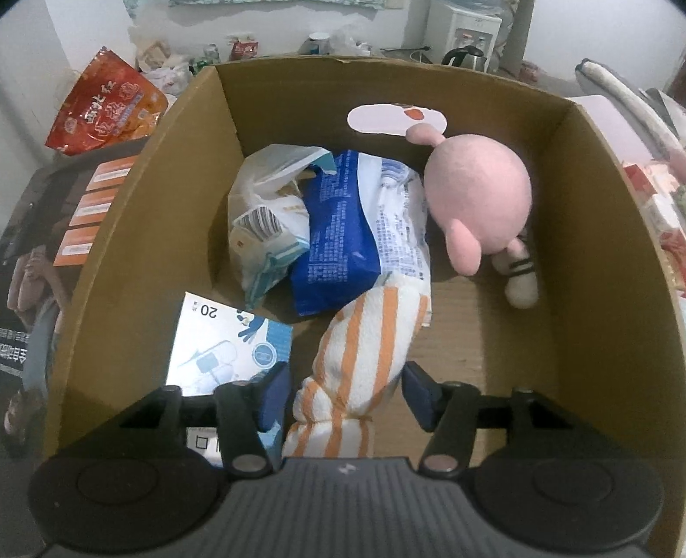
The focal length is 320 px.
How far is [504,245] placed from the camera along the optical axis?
0.20 metres

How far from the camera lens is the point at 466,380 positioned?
0.20m

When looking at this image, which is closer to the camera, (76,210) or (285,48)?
(76,210)

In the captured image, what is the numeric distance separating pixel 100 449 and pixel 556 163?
12.14 inches

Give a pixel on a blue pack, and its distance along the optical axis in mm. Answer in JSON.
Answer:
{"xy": [338, 231], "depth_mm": 192}

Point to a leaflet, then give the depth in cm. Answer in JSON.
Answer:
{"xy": [221, 349], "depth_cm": 16.3}

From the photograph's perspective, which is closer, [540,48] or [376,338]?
[376,338]

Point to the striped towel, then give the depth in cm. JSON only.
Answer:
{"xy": [364, 344], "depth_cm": 13.1}

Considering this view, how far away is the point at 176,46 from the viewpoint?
1112 millimetres

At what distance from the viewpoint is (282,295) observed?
0.23 m

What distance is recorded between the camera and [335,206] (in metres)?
0.20

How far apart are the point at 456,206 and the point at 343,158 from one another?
3.42 inches

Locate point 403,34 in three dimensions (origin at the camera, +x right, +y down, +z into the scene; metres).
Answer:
(0.298, -1.244, 1.282)

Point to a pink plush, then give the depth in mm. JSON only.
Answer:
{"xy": [481, 200], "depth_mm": 185}

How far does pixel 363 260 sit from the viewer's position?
0.610ft

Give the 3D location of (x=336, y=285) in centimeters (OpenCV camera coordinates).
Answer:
(-0.4, 0.4, 18.8)

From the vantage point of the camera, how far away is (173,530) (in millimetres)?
37

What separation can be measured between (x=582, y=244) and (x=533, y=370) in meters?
0.10

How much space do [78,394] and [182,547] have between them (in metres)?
0.10

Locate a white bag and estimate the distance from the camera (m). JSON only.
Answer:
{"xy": [267, 213], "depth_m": 0.168}

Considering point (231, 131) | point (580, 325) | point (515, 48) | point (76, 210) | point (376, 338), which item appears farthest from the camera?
point (515, 48)

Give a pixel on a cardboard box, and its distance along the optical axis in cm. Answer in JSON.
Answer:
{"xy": [177, 213], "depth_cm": 17.1}

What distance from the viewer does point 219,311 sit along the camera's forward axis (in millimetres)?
171
